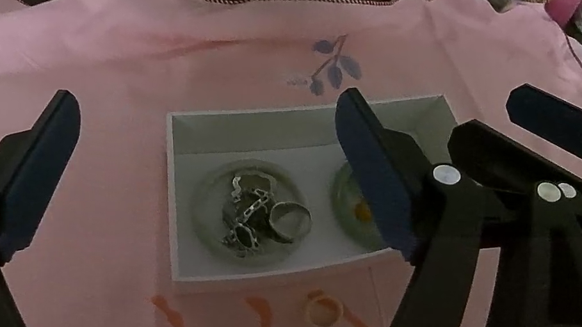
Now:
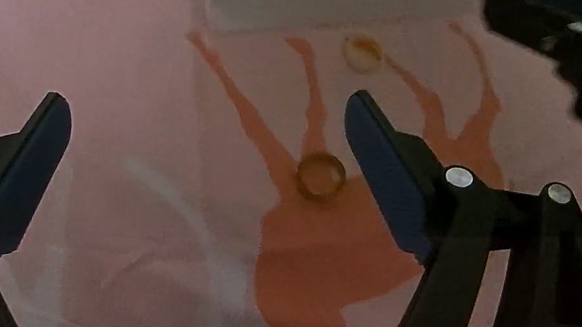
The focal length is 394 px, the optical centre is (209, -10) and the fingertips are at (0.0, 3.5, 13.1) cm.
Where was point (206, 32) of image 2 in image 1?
[170, 291]
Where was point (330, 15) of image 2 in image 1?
[293, 278]
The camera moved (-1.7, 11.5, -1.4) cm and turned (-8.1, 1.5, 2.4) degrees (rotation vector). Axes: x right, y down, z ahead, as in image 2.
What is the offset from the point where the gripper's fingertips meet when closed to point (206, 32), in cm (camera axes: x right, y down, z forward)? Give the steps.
In image 1: (170, 291)
Lens distortion: too large to triangulate
Depth ≈ 19.7 cm
Right of the camera = (x - centre x) * depth / focal length = (206 - 209) * 19.7 / 394 = -0.1 cm
Down from the camera = (y - centre y) * depth / focal length = (32 - (-10)) * 19.7 / 394 = 2.1 cm
Offset = (right, down, depth) - fingertips = (-0.1, 2.1, 19.7) - (0.0, 3.5, 13.1) = (-0.1, -1.4, 6.6) cm
Is that point where the fingertips would close? no
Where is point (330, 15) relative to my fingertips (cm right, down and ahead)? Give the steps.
In image 1: (293, 278)
Lens distortion: too large to triangulate
Depth ≈ 19.8 cm
Right of the camera ≈ 6.3 cm
Down from the camera ≈ 1.3 cm
Offset = (right, down, depth) - fingertips = (6.3, 1.3, 19.8) - (0.0, 3.5, 13.1) = (6.3, -2.2, 6.7) cm
Is that point where the fingertips would close? no
